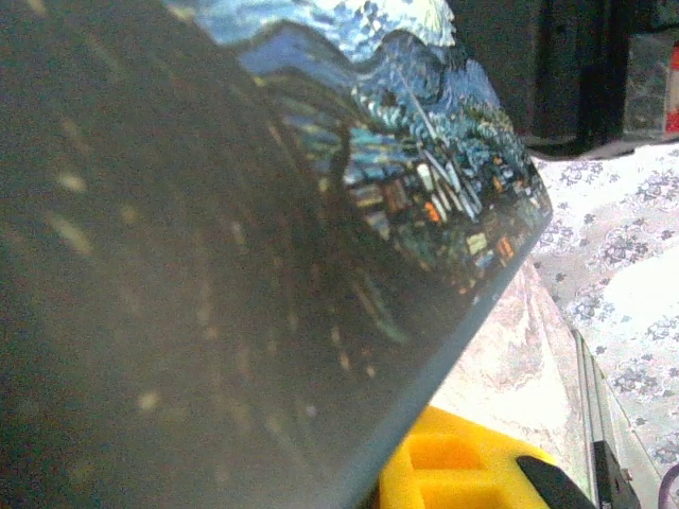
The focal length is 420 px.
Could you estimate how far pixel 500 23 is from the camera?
0.124 meters

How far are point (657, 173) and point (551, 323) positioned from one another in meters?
0.230

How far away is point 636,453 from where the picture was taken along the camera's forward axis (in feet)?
1.693

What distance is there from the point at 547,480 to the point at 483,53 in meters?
0.118

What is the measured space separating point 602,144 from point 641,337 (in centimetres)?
55.9

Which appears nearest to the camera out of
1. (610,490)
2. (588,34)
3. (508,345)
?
(588,34)

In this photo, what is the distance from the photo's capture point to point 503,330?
31.7 cm

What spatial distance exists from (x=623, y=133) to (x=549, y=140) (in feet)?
0.105

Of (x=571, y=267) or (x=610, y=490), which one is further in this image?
(x=571, y=267)

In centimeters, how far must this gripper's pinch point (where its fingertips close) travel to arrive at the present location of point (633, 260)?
57.1

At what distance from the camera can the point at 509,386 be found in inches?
10.92

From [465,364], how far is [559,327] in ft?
1.009

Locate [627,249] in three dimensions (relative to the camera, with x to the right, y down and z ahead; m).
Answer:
(0.362, -0.007, 0.527)

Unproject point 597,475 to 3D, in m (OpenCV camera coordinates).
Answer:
(0.213, 0.185, 0.346)

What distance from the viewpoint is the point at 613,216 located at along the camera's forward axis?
524 mm

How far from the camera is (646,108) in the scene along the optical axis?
0.098 m

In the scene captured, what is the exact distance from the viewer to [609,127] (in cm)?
10.7

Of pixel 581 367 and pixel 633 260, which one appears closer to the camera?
pixel 581 367

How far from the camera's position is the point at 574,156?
0.458 ft

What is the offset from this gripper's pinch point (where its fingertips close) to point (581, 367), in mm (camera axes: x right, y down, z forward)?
(281, 99, 398)

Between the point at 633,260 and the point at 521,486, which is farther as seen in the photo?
the point at 633,260

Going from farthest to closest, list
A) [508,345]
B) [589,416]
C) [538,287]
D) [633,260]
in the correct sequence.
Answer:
1. [633,260]
2. [538,287]
3. [589,416]
4. [508,345]

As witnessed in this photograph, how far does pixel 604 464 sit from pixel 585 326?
0.253 meters

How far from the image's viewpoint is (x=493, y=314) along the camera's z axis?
1.041 ft

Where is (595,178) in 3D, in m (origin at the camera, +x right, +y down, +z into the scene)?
(0.317, -0.097, 0.521)

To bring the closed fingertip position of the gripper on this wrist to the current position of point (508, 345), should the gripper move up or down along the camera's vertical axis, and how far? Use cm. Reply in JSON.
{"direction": "down", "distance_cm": 3.3}

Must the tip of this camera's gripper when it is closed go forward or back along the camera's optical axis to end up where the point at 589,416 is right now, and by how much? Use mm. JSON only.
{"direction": "forward", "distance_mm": 325}
